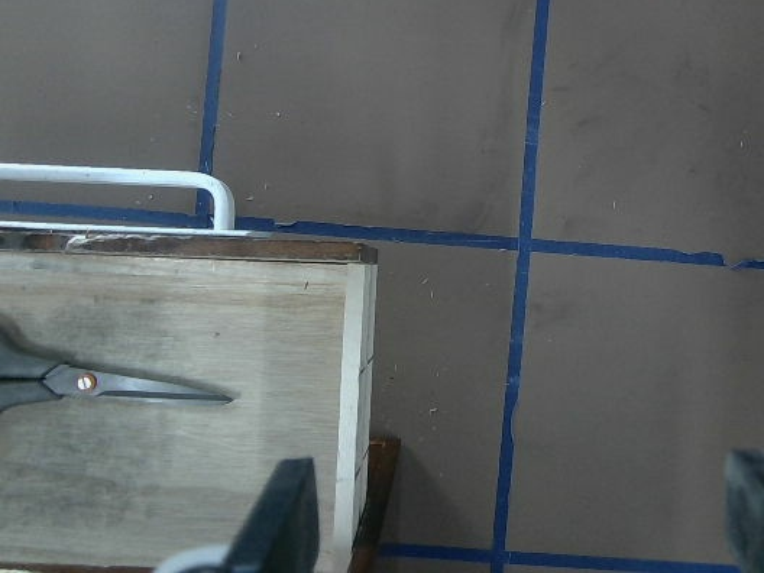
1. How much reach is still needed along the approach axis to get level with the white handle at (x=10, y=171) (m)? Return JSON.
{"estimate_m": 0.204}
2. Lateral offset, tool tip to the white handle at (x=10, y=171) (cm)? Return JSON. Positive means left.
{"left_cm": 25.8}
